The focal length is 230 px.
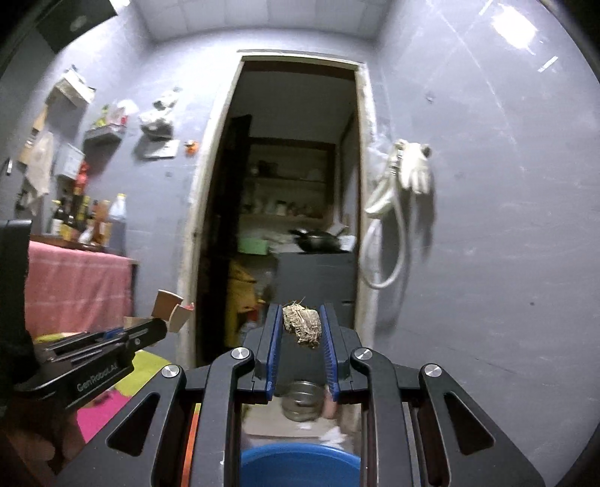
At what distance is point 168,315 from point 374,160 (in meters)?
0.877

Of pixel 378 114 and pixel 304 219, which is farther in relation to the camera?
pixel 304 219

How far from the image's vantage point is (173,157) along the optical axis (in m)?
0.841

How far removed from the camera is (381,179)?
2.588 feet

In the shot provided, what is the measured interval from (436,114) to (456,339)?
27.43 inches

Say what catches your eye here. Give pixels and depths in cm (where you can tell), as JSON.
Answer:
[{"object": "blue bin", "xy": [300, 465]}, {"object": "doorway", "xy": [296, 180], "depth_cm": 218.1}]

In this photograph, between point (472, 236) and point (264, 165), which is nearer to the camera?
point (472, 236)

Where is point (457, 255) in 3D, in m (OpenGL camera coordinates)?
(0.430, -0.015, -0.513)

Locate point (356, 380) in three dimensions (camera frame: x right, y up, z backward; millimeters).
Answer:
(19, -42, -65)

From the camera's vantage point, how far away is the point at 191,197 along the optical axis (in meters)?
0.840

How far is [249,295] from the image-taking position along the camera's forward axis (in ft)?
5.766

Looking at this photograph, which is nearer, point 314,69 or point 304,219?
point 314,69

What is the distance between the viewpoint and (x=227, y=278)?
5.050 feet

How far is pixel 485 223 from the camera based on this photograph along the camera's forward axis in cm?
41.0

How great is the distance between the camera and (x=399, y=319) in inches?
31.49

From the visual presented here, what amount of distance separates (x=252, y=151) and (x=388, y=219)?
1836 millimetres

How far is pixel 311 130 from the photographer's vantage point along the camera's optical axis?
2023mm

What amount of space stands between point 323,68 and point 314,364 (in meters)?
1.714
